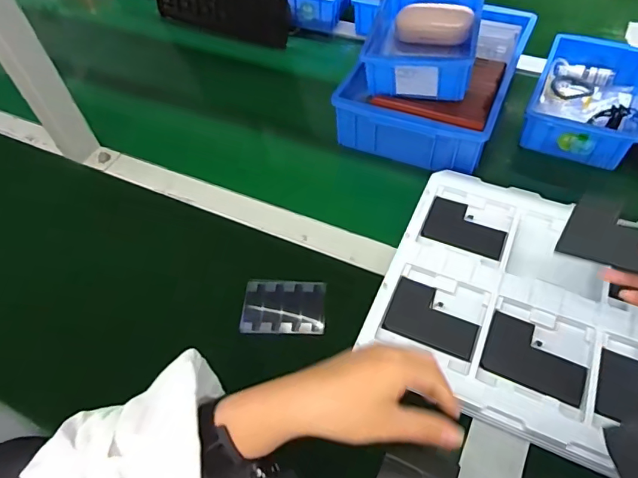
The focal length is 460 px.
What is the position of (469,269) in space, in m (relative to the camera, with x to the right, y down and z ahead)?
(0.164, 0.033, 0.509)

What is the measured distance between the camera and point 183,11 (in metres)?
0.899

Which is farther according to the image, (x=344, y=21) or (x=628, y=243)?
(x=344, y=21)

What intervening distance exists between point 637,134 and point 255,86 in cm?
77.9

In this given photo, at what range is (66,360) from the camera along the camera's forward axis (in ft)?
3.127

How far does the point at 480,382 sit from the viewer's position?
1.429ft

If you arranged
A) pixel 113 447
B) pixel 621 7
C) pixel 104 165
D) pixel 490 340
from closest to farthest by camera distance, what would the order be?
pixel 113 447, pixel 490 340, pixel 104 165, pixel 621 7

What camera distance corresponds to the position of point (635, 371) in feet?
1.443

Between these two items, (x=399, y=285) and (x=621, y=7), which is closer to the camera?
(x=399, y=285)

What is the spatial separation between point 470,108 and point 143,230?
698 mm

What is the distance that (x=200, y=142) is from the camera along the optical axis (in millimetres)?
1085

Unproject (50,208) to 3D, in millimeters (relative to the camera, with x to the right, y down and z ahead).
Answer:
(-479, -54, 806)

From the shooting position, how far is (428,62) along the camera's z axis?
55.0cm

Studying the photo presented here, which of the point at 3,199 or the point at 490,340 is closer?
the point at 490,340

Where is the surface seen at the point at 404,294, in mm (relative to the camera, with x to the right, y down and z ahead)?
(91, 59, 497)

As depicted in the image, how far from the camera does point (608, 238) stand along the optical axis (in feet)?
1.355

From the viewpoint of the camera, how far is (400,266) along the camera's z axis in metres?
0.514

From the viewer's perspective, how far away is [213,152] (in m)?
1.104

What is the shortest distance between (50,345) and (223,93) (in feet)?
2.171

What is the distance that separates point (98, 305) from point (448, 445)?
84.3cm

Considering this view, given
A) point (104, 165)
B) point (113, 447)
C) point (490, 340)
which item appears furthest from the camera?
point (104, 165)

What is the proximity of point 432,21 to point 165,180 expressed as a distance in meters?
0.430
